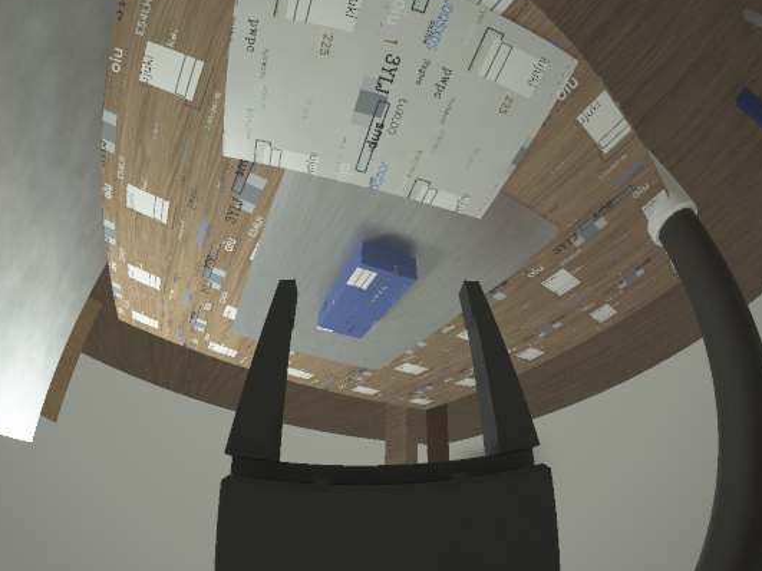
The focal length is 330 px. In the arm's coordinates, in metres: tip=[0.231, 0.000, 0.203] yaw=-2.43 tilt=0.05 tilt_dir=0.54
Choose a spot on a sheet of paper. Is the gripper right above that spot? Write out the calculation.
Sheet of paper: at (382, 81)
Where the gripper would land: (379, 87)
Gap right in the picture ≈ 0.003 m
Gap up in the picture ≈ 0.007 m
Picture right, in the arm's axes = (cos(yaw), sin(yaw)) = (cos(-2.43), sin(-2.43)) = (-0.757, -0.653)
Picture up, in the arm's axes = (-sin(yaw), cos(yaw)) = (0.653, -0.757)
Move = gap right × picture right + gap up × picture up = 0.003 × (-0.757, -0.653) + 0.007 × (0.653, -0.757) = (0.002, -0.007) m
Goal = tip + move = (0.231, 0.000) + (0.002, -0.007) = (0.233, -0.007) m
Length of the move = √(0.002² + (-0.007)²) = 0.007 m
Lined up (within 0.02 m)? 0.007 < 0.02, so yes
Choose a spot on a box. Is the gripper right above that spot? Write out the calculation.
Box: at (366, 290)
Where the gripper would land: (379, 87)
Gap right in the picture ≈ -0.001 m
Gap up in the picture ≈ -0.248 m
Picture right, in the arm's axes = (cos(yaw), sin(yaw)) = (cos(-2.43), sin(-2.43)) = (-0.757, -0.653)
Picture up, in the arm's axes = (-sin(yaw), cos(yaw)) = (0.653, -0.757)
Move = gap right × picture right + gap up × picture up = -0.001 × (-0.757, -0.653) + (-0.248) × (0.653, -0.757) = (-0.161, 0.188) m
Goal = tip + move = (0.231, 0.000) + (-0.161, 0.188) = (0.070, 0.188) m
Length of the move = √((-0.161)² + 0.188²) = 0.248 m
Lined up (within 0.02 m)? 0.248 ≥ 0.02, so no
